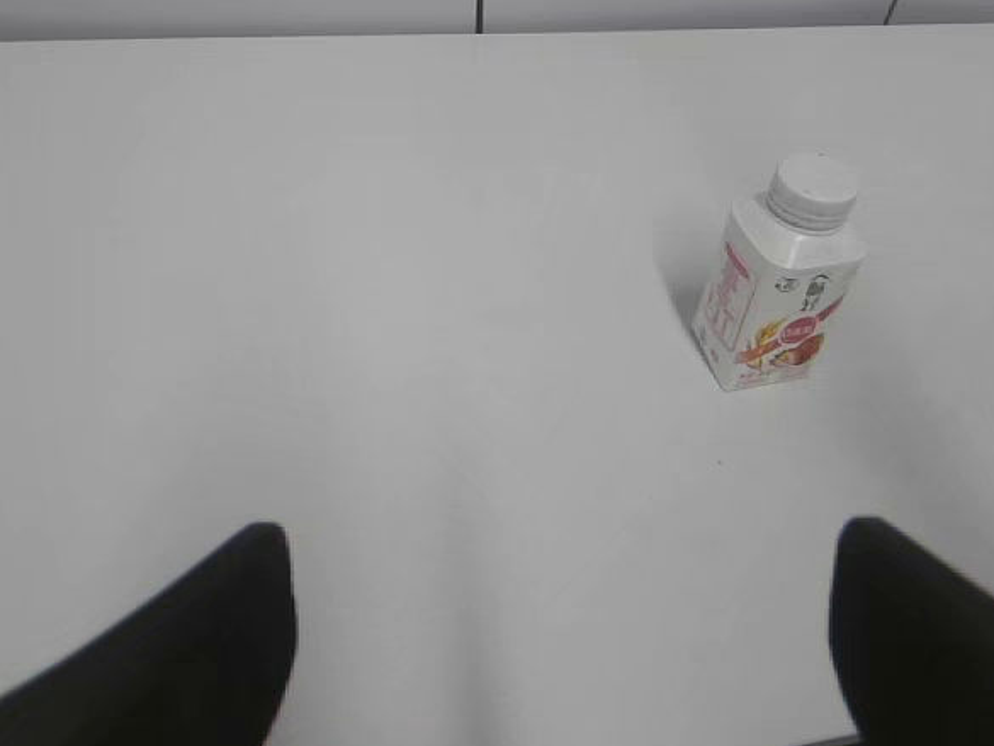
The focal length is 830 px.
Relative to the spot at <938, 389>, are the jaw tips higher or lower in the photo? lower
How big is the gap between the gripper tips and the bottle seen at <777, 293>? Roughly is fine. 26 cm
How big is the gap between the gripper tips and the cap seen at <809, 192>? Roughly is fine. 26 cm
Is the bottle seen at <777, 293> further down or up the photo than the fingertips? up
